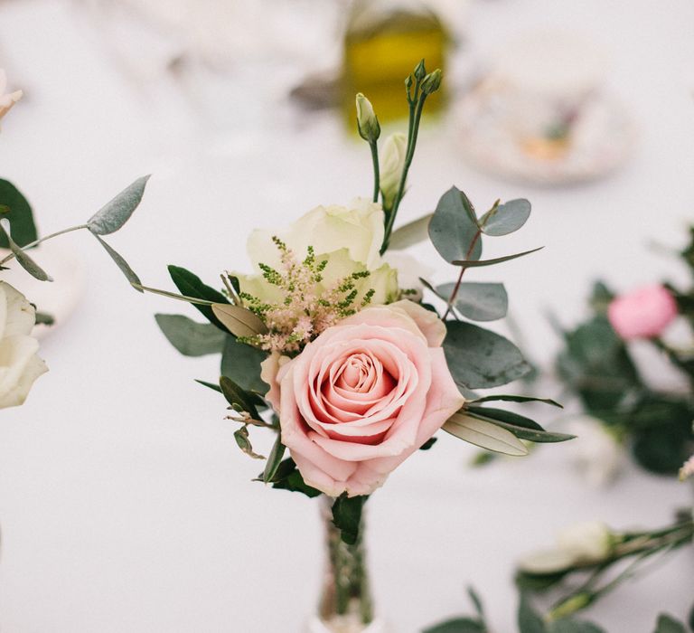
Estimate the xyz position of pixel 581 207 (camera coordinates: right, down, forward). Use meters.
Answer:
(0.31, -0.14, 1.03)

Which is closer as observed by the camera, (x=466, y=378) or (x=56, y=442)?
(x=466, y=378)

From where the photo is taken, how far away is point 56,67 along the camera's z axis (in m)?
1.27

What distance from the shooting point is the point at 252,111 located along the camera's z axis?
43.9 inches

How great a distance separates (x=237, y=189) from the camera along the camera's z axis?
107 cm

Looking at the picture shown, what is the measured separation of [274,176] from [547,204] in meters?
0.37

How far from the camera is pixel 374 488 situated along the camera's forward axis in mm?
368

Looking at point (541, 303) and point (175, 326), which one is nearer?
point (175, 326)

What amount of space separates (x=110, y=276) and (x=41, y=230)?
115 millimetres

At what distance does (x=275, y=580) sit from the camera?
67cm

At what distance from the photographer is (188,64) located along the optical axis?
114 cm

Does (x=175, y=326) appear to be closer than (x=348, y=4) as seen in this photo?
Yes

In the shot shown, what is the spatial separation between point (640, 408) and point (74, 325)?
60cm

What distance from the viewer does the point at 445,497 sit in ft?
2.42

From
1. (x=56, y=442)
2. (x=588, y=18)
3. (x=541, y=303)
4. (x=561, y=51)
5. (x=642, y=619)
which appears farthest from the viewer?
(x=588, y=18)

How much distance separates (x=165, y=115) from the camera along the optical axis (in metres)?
1.18

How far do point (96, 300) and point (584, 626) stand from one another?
618 millimetres

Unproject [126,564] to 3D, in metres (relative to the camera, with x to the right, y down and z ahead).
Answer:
(-0.19, 0.21, 0.67)

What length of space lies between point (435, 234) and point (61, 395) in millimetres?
538

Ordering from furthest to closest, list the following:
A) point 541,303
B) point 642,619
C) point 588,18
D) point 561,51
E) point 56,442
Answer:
1. point 588,18
2. point 561,51
3. point 541,303
4. point 56,442
5. point 642,619

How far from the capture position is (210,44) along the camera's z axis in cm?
108

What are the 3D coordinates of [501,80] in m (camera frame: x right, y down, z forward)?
(0.21, -0.32, 1.08)

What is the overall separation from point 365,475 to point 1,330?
0.18 m
